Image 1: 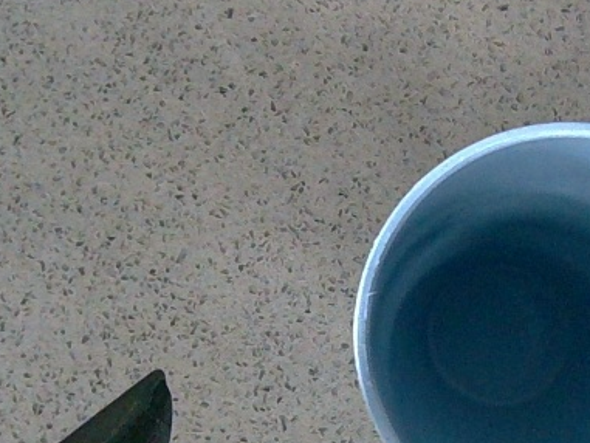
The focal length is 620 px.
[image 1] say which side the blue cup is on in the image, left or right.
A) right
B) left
A) right
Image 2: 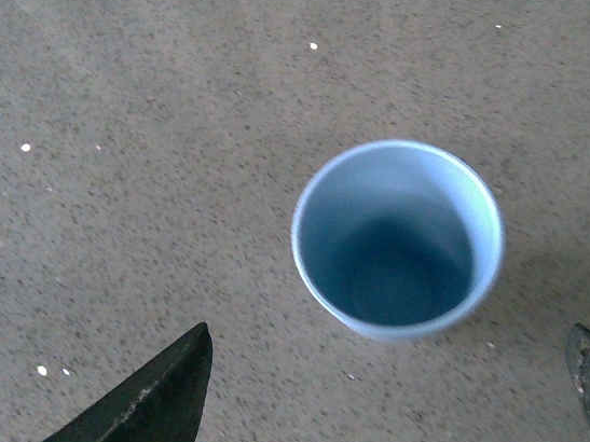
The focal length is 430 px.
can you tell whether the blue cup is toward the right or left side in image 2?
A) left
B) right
B) right
